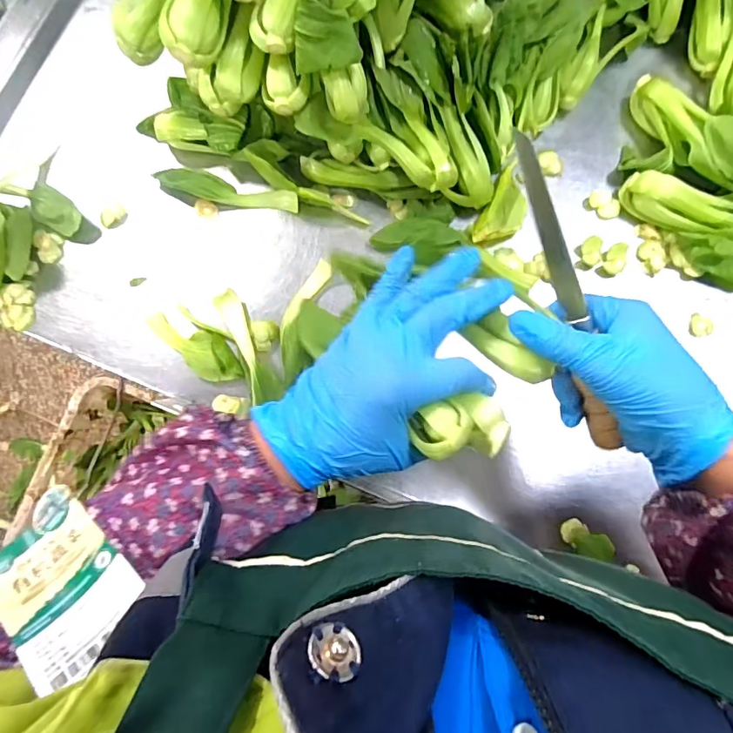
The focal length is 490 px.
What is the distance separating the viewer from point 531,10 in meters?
0.47

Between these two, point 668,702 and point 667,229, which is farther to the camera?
point 667,229

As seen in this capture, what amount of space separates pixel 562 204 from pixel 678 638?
439 mm

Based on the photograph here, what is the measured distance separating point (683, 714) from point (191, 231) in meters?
0.52

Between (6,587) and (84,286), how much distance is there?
34.8 centimetres

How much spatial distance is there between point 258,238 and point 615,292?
36.7cm

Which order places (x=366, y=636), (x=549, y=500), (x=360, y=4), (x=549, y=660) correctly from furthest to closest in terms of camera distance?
1. (x=549, y=500)
2. (x=360, y=4)
3. (x=549, y=660)
4. (x=366, y=636)

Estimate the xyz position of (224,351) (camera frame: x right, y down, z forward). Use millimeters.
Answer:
(-137, -15, 471)

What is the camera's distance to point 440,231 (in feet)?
1.58

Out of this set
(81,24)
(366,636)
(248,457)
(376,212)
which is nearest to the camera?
(366,636)

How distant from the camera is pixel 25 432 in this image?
1466 millimetres

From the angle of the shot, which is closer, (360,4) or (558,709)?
(558,709)

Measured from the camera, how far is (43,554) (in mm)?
270

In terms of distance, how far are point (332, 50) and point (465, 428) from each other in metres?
0.33

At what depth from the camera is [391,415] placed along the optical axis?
0.877 ft

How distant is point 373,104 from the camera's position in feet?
1.55

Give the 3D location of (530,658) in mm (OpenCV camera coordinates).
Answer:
(55, 97, 163)

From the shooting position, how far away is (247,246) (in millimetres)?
504

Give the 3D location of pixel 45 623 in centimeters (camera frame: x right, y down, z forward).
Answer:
(-16.0, 12.8, 24.3)

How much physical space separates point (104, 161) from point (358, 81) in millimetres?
318

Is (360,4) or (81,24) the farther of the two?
(81,24)

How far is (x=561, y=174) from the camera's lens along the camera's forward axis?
0.52 meters

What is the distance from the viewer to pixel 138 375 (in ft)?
1.64
